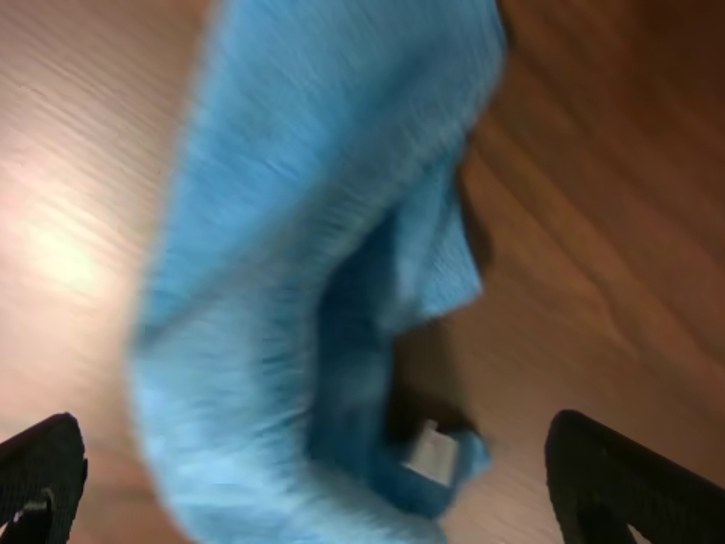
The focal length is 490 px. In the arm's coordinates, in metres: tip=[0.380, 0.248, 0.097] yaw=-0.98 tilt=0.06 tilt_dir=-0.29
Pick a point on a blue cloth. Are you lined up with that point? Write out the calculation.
Blue cloth: at (313, 257)
Going straight down, the gripper lands at: (297, 290)
Offset right in the image ≈ 0.006 m
Offset up in the image ≈ 0.009 m
Image right, in the arm's axes = (cos(yaw), sin(yaw)) = (cos(-0.98), sin(-0.98)) = (0.557, -0.830)
Image up, in the arm's axes = (-sin(yaw), cos(yaw)) = (0.830, 0.557)
Move = offset right × image right + offset up × image up = 0.006 × (0.557, -0.830) + 0.009 × (0.830, 0.557) = (0.011, 0.000) m
Goal = tip + move = (0.380, 0.248) + (0.011, 0.000) = (0.391, 0.248) m
Distance to move = √(0.011² + 0.000²) = 0.011 m
Lined up (within 0.02 m)? 0.011 < 0.02, so yes
